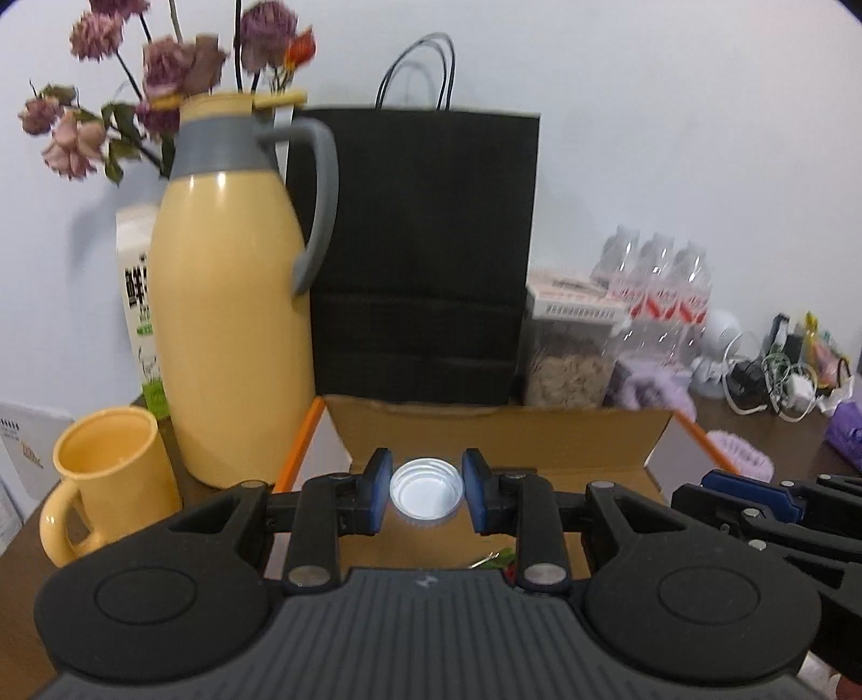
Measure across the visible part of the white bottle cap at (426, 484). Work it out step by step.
Physical size ≈ 2.3 cm
Opposite edges: (426, 457), (426, 525)
Size in the image = 525 - 457 = 68 px
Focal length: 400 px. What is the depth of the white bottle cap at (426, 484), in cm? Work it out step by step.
Distance = focal length × physical size / size in the image = 400 × 2.3 / 68 = 13.5 cm
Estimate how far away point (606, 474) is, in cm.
34.7
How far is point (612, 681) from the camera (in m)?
0.03
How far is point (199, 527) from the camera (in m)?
0.08
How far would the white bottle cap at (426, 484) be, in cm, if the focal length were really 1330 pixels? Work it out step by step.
Distance = focal length × physical size / size in the image = 1330 × 2.3 / 68 = 45.0 cm
